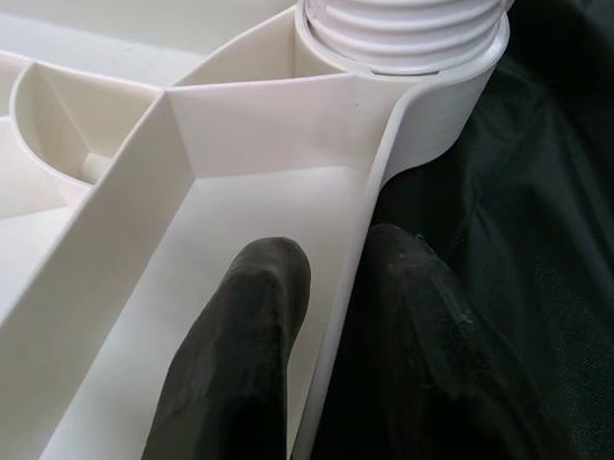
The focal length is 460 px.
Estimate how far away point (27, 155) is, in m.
0.129
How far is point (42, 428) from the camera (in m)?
0.103
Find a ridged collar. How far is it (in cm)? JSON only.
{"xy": [408, 3], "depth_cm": 10.4}
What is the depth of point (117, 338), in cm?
12.2
